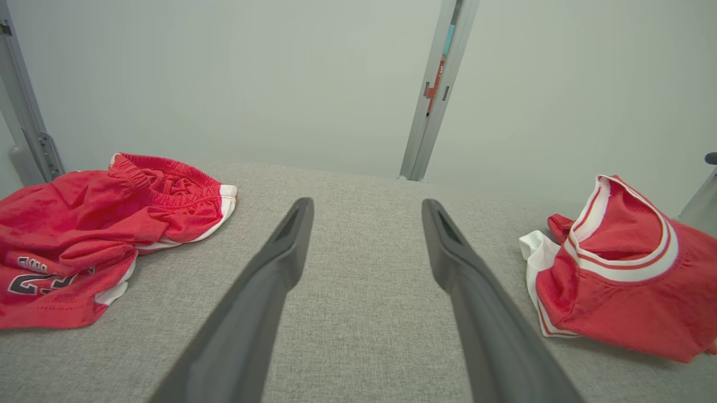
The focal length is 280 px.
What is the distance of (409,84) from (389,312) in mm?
591

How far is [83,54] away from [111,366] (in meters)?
0.801

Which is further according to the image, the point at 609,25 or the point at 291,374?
the point at 609,25

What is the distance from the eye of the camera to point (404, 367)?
193mm

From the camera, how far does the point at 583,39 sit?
2.100 feet

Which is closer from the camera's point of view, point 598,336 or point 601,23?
point 598,336

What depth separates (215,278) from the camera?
23.1 cm

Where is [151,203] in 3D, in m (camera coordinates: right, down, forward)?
(-0.212, 0.012, 0.272)

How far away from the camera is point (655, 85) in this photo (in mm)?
698

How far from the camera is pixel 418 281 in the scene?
261 mm

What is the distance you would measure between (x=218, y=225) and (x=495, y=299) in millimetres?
276

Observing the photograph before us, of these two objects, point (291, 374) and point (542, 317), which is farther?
point (542, 317)

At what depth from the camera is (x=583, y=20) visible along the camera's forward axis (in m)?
0.621

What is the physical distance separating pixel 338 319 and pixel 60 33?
0.907 meters

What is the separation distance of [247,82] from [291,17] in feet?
0.604

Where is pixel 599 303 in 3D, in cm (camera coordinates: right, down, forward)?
(20.4, 9.5, 22.3)

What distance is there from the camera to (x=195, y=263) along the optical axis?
242mm

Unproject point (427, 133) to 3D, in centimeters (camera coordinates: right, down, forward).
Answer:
(18.5, -15.9, 74.2)

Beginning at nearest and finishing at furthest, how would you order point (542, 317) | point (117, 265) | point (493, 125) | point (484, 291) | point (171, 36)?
point (484, 291)
point (117, 265)
point (542, 317)
point (171, 36)
point (493, 125)

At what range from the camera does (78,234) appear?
0.203 m

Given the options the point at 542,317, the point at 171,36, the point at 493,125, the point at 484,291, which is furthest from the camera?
the point at 493,125

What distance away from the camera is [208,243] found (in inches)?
10.41

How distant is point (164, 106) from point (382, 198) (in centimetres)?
64.4
